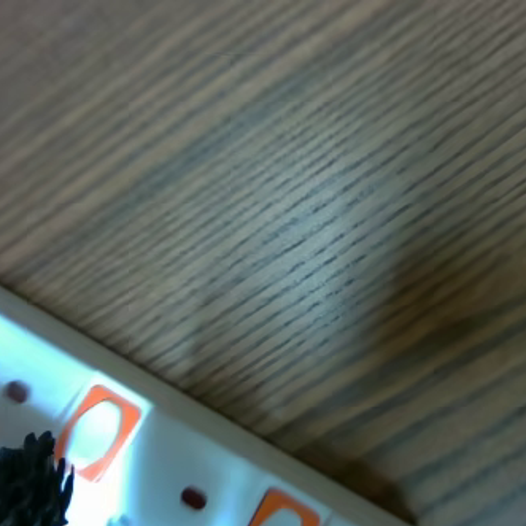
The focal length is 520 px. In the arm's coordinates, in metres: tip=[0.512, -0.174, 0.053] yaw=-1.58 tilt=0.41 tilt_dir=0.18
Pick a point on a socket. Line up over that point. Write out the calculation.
Socket: pixel (15, 413)
Going straight down, the gripper lands at: (344, 395)
Gap right in the image ≈ -0.085 m
Gap up in the image ≈ -0.001 m
Image right, in the arm's axes = (cos(yaw), sin(yaw)) = (cos(-1.58), sin(-1.58)) = (-0.009, -1.000)
Image up, in the arm's axes = (-sin(yaw), cos(yaw)) = (1.000, -0.009)
Move = gap right × image right + gap up × image up = -0.085 × (-0.009, -1.000) + (-0.001) × (1.000, -0.009) = (0.000, 0.085) m
Goal = tip + move = (0.512, -0.174) + (0.000, 0.085) = (0.512, -0.089) m
Length of the move = √(0.000² + 0.085²) = 0.085 m
Lined up before moving (within 0.02 m)? 0.085 ≥ 0.02, so no
